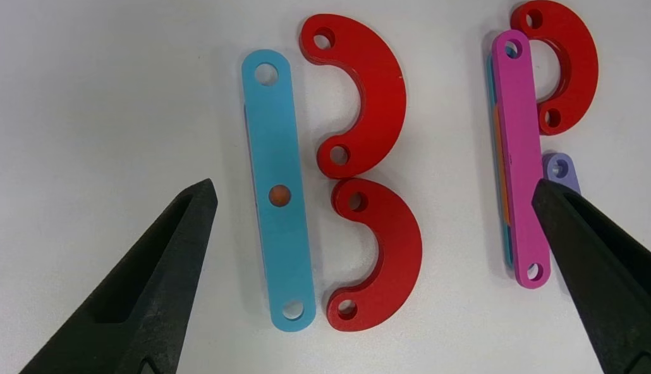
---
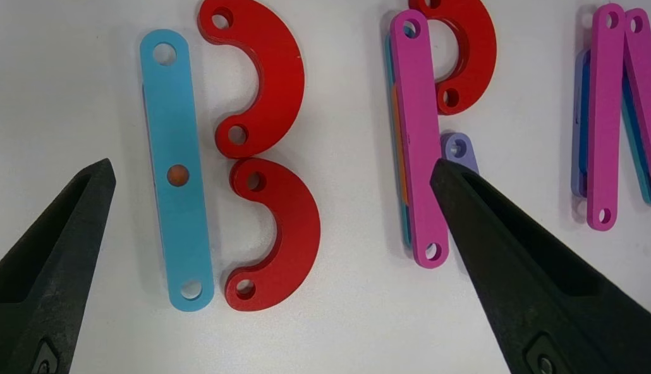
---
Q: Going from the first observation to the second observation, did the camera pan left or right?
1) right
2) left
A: 1
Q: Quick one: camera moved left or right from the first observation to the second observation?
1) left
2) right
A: 2
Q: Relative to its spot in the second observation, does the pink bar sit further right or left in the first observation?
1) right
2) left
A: 1
